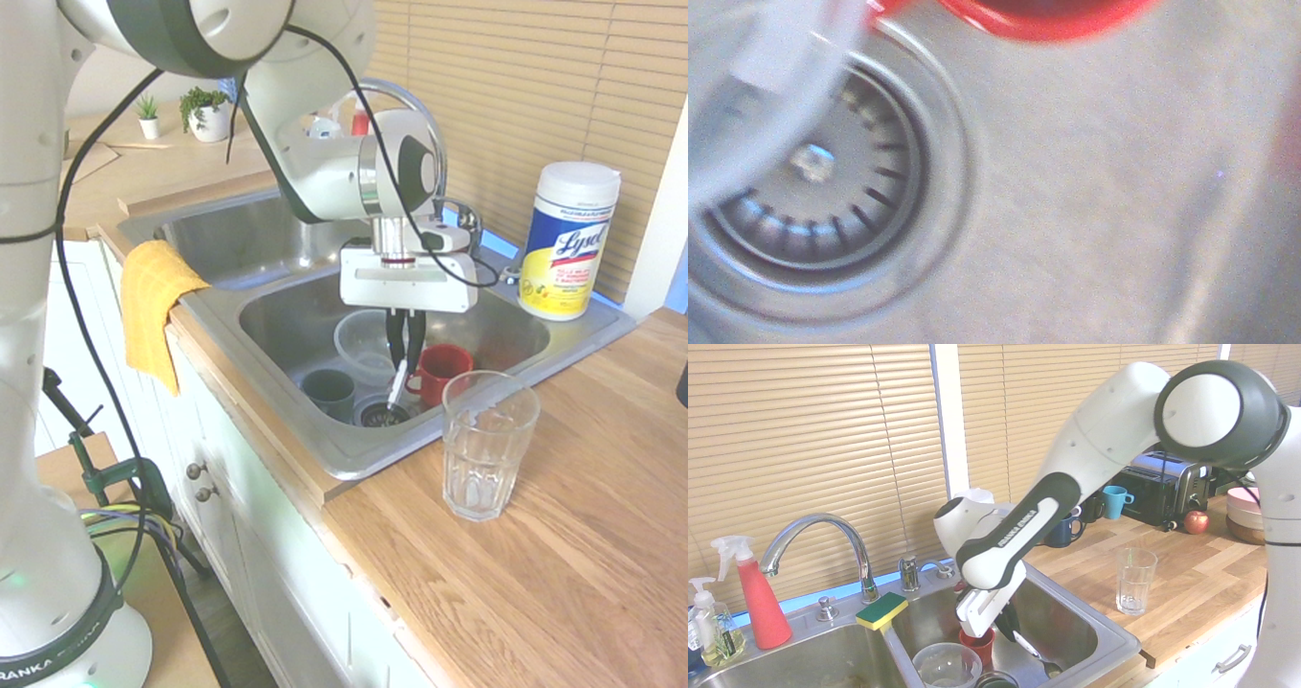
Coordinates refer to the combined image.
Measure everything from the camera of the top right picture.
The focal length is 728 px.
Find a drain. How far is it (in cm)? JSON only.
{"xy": [812, 183], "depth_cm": 27.0}
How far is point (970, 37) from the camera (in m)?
0.265
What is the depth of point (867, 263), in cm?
27.9
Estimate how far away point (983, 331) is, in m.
0.293
